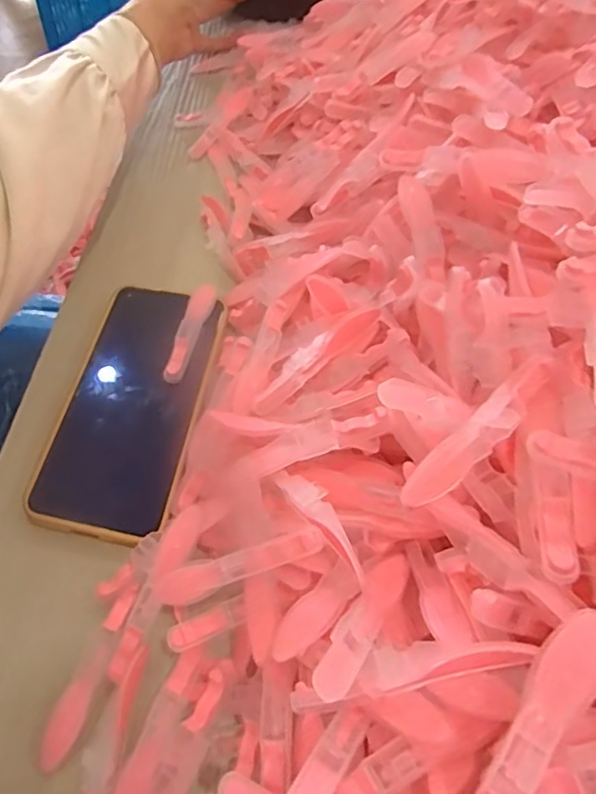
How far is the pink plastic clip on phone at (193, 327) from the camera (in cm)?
35.4
